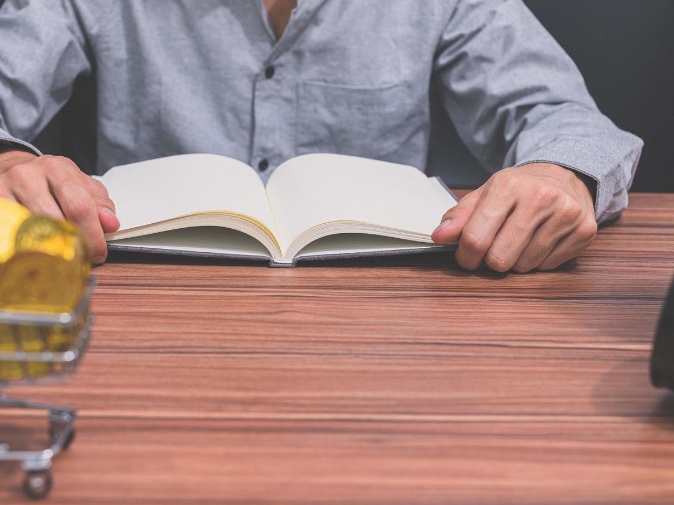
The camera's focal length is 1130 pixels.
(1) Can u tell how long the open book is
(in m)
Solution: 0.256 metres
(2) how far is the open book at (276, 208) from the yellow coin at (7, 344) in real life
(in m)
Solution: 0.379 metres
